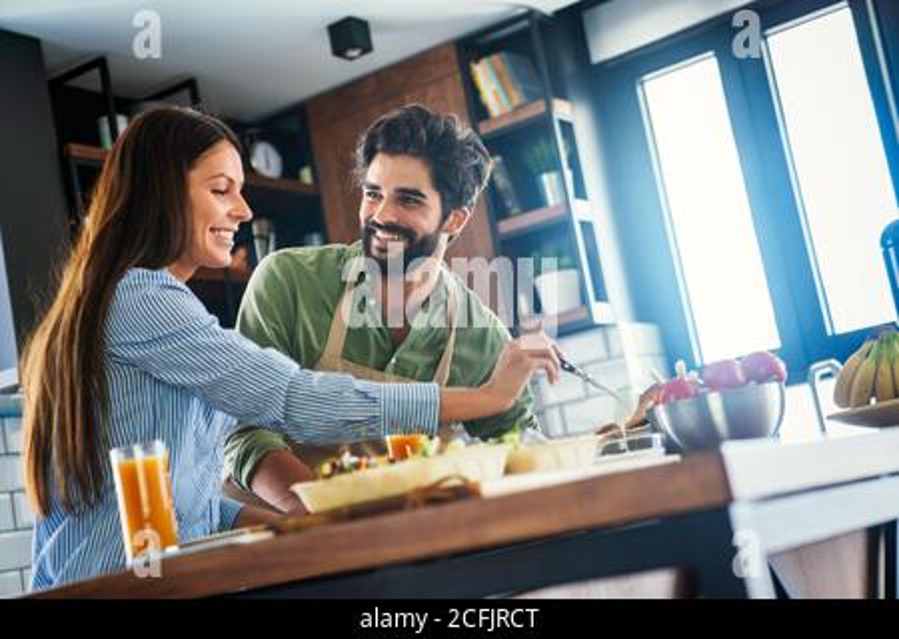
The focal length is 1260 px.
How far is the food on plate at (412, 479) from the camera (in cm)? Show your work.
Edge pixels: (293, 491), (509, 452)
Real span ≈ 22.1 cm
Span in pixels = √((509 - 293)² + (491 - 452)²) = 219 px
Depth = focal length × real span / span in pixels = 1260 × 22.1 / 219 = 127.2 cm
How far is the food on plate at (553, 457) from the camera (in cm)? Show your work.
Edge pixels: (507, 460), (598, 451)
Real span ≈ 10.2 cm
Span in pixels = √((598 - 507)² + (460 - 451)²) = 91 px
Depth = focal length × real span / span in pixels = 1260 × 10.2 / 91 = 141.2 cm
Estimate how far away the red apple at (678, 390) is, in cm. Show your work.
Edge pixels: (659, 392), (698, 384)
Real span ≈ 5.4 cm
Span in pixels = √((698 - 659)² + (392 - 384)²) = 40 px
Depth = focal length × real span / span in pixels = 1260 × 5.4 / 40 = 170.1 cm
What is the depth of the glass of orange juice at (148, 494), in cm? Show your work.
Edge pixels: (137, 443), (155, 553)
Real span ≈ 13.2 cm
Span in pixels = √((155 - 137)² + (553 - 443)²) = 111 px
Depth = focal length × real span / span in pixels = 1260 × 13.2 / 111 = 149.8 cm
